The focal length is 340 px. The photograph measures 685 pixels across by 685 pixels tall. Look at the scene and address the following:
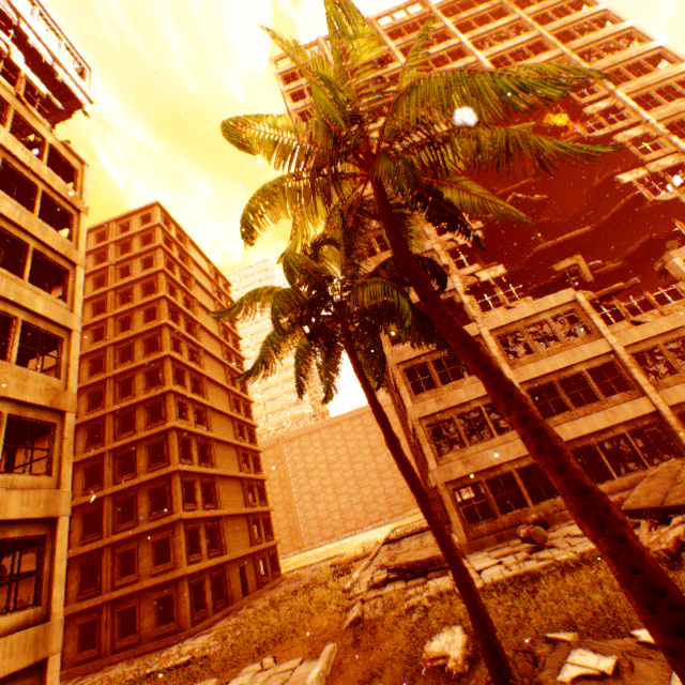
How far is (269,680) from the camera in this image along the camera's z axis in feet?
33.3

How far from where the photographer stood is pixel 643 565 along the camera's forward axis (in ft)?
10.4

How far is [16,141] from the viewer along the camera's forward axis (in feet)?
41.1

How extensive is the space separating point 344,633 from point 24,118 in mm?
22173

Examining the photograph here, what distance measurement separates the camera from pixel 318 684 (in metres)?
8.59

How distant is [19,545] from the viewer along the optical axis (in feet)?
29.9

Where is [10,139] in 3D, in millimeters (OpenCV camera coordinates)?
(-11757, -7176, 12117)

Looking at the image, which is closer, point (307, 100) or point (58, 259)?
point (58, 259)

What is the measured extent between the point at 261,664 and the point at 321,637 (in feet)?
7.28

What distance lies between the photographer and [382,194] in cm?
760

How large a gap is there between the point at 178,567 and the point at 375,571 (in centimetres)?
1257

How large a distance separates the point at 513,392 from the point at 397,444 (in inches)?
93.6

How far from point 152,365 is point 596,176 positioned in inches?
1568

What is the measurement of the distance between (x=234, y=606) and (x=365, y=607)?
1691cm

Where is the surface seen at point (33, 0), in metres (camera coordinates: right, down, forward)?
(-15.14, -16.77, 16.80)

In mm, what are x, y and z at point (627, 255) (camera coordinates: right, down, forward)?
(18855, -5766, 22641)

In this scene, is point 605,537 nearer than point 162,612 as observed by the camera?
Yes

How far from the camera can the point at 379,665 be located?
8461 millimetres

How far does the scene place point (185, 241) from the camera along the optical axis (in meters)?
39.4

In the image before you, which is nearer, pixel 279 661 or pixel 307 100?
pixel 279 661

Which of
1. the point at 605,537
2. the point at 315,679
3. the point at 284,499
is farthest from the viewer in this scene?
the point at 284,499

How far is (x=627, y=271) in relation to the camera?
81.7 ft

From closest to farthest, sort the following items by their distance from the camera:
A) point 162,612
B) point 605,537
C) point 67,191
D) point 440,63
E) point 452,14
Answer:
point 605,537 → point 67,191 → point 162,612 → point 440,63 → point 452,14
